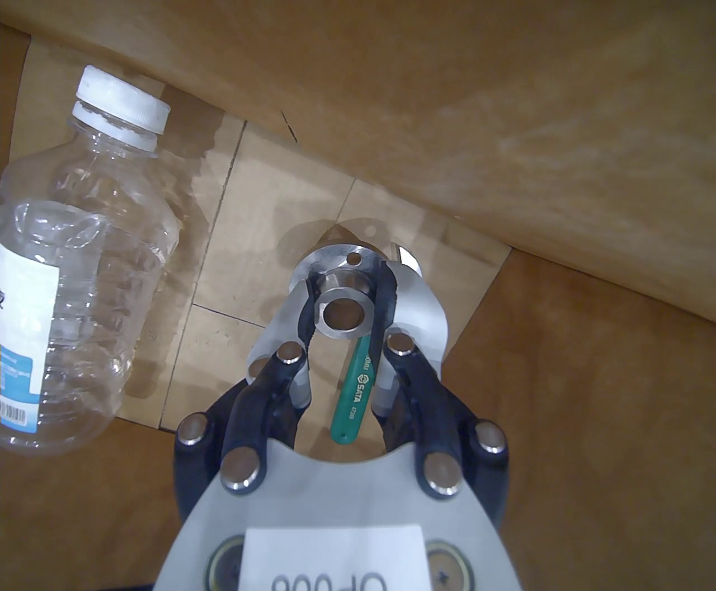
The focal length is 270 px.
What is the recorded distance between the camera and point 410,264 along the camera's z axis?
16.5 cm

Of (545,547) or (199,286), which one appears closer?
(545,547)

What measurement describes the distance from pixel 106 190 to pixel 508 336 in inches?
8.05

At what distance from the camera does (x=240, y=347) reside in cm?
17.7

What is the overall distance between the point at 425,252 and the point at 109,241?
156mm

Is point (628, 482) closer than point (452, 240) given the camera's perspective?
Yes

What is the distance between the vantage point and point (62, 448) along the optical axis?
0.419 feet

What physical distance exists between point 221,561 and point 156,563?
14.7 cm

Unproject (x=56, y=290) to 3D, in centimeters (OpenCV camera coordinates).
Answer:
(-11.1, 0.0, 9.6)

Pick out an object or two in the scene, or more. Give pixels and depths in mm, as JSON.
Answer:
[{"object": "metal fitting", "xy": [337, 317], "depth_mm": 126}, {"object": "bottle", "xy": [72, 251], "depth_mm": 96}]

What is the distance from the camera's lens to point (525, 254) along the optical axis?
0.161 metres

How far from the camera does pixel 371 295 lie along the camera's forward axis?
0.120 metres

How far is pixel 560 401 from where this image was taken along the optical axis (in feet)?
0.364

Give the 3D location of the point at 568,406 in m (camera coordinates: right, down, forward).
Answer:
(0.092, 0.049, 0.107)

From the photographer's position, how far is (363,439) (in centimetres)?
21.4

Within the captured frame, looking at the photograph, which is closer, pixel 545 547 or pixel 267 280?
pixel 545 547

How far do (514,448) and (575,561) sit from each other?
4.5cm

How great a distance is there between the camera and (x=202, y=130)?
132 millimetres
